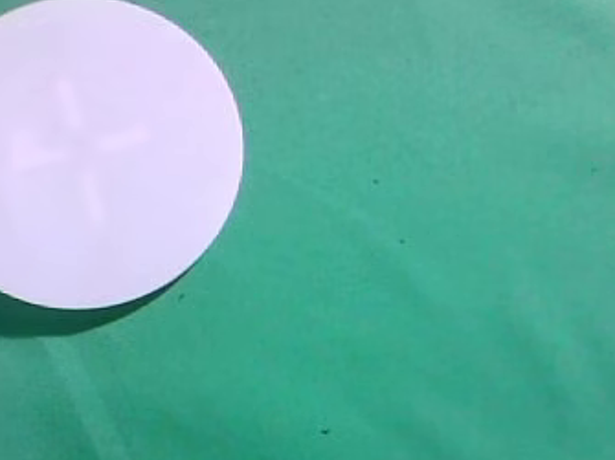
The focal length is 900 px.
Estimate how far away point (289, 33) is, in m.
0.334
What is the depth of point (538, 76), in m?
0.317
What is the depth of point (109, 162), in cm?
32.9
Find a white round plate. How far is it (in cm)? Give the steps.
Location: (79, 143)
Opposite edges: (8, 294), (149, 12)
Span in pixels = √((149 - 8)² + (294 - 12)²) = 315 px
Real span ≈ 11.7 cm
Distance = focal length · real span / span in pixels = 900 · 11.7 / 315 = 33.4 cm
